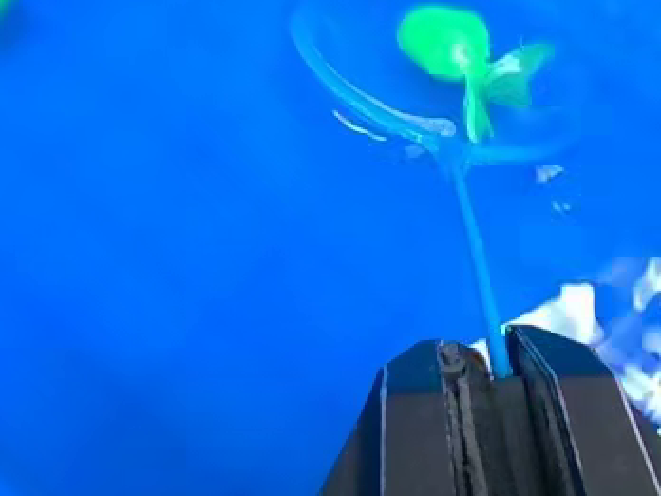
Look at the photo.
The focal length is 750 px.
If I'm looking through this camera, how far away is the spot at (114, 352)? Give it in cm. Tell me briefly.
Roughly 17.0 cm from the viewpoint.
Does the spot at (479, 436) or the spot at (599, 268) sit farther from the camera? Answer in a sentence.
The spot at (599, 268) is the farther one.
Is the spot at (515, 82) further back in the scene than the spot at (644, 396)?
Yes.
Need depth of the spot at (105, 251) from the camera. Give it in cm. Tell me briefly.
18.2 cm, roughly.
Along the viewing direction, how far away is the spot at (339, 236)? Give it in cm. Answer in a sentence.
It's about 17.3 cm away.
